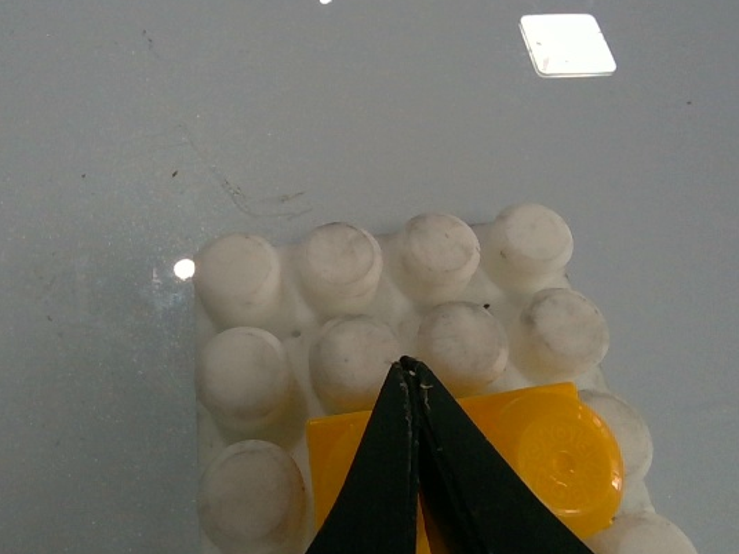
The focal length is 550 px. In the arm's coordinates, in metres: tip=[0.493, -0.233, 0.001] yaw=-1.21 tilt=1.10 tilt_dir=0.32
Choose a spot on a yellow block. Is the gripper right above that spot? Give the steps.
Yellow block: at (565, 452)
Going straight down, the gripper lands at: (365, 419)
Gap right in the image: about 0.030 m
Gap up in the image: about -0.016 m
Image right, in the arm's axes = (cos(yaw), sin(yaw)) = (cos(-1.21), sin(-1.21)) = (0.353, -0.936)
Image up, in the arm's axes = (-sin(yaw), cos(yaw)) = (0.936, 0.353)
Move = gap right * image right + gap up * image up = 0.030 * (0.353, -0.936) + (-0.016) * (0.936, 0.353) = (-0.004, -0.034) m
Target = tip + move = (0.493, -0.233) + (-0.004, -0.034) = (0.489, -0.267) m
Length of the move = sqrt((-0.004)^2 + (-0.034)^2) = 0.034 m
Lined up (within 0.02 m)? 0.034 >= 0.02, so no
